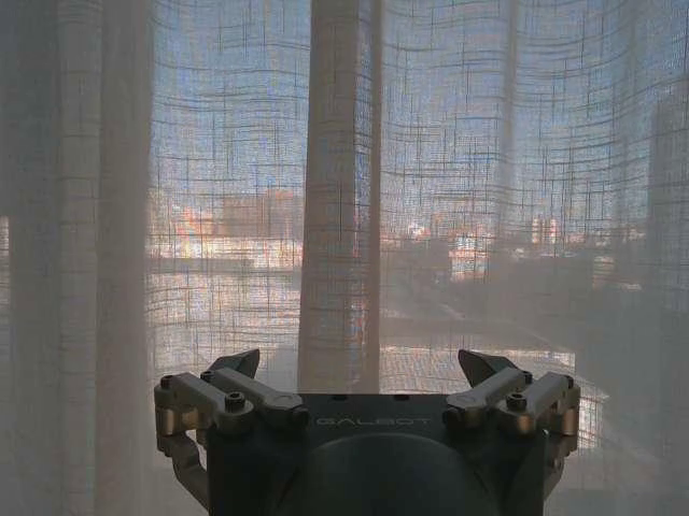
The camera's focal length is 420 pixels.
**Question:** Does the gap between the lens and pixel (425, 385) exceed 20 centimeters? Yes or no?
**Answer:** yes

